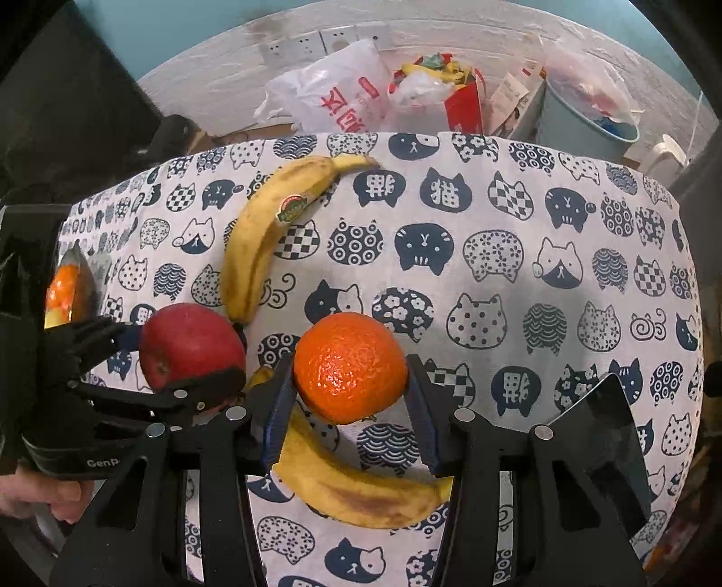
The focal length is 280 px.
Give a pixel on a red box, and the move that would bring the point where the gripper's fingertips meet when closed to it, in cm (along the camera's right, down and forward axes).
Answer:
(465, 109), offset (22.0, -38.6, 28.4)

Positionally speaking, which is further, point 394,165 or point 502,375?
point 394,165

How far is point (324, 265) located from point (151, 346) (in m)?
0.132

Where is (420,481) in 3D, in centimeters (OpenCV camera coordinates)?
(4.5, 11.9, 14.2)

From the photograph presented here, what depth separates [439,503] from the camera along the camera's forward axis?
0.397 feet

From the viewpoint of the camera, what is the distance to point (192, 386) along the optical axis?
121 mm

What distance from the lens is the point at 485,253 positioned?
0.173 meters

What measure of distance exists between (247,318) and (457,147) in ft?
0.660

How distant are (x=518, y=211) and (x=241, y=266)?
0.652 ft

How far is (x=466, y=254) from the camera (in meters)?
0.177

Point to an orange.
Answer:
(350,368)

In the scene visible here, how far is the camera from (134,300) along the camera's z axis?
21.4 centimetres

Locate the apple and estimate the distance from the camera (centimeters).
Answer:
(192, 346), 14.0 centimeters

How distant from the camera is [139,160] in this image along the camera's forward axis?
0.676m

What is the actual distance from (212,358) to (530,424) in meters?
0.202

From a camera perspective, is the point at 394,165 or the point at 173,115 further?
the point at 173,115

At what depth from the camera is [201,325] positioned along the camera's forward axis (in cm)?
14.9

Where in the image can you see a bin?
(582,122)

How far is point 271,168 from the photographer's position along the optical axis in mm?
222

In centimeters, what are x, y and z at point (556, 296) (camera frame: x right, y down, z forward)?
(14.4, 0.3, 15.5)
